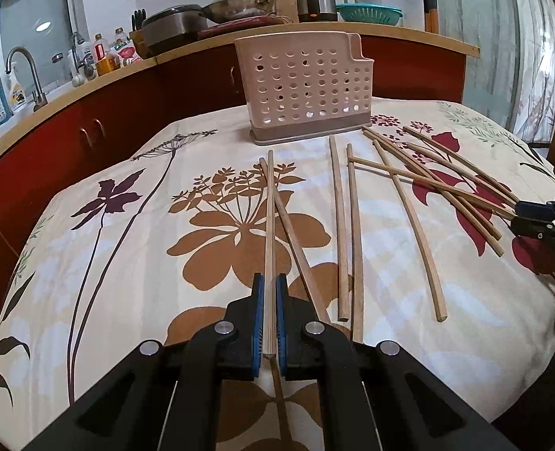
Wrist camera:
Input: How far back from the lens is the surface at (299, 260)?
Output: From the viewpoint of this photo, the surface at (299, 260) is 6.7 in away.
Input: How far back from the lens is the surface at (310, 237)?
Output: From the viewpoint of this photo, the surface at (310, 237) is 7.2 in away.
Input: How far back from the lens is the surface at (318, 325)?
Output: From the viewpoint of this photo, the surface at (318, 325) is 3.2 in away.
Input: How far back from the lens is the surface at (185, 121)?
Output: From the viewpoint of this photo, the surface at (185, 121) is 20.5 in away.
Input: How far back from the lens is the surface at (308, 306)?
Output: From the viewpoint of this photo, the surface at (308, 306) is 3.7 in away.
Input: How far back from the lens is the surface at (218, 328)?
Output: From the viewpoint of this photo, the surface at (218, 328) is 3.1 in away.
